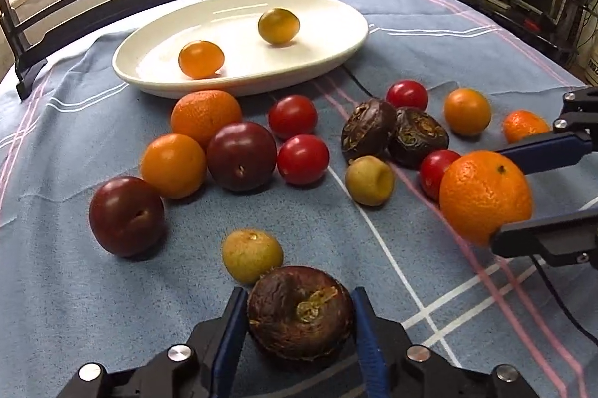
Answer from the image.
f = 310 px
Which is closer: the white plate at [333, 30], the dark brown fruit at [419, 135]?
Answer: the dark brown fruit
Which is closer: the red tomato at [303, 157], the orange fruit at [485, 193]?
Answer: the orange fruit
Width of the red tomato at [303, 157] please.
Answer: 28mm
